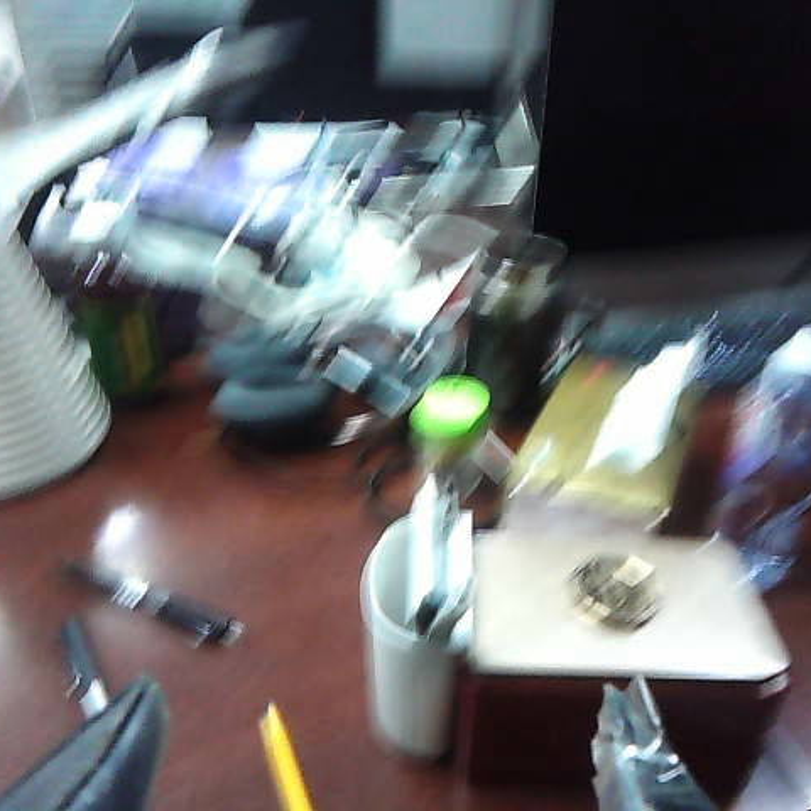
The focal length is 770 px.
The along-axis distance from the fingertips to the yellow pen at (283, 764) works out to 18 cm.
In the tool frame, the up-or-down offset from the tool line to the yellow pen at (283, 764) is 29 cm down.
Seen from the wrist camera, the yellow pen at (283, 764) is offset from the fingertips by 8 cm left.
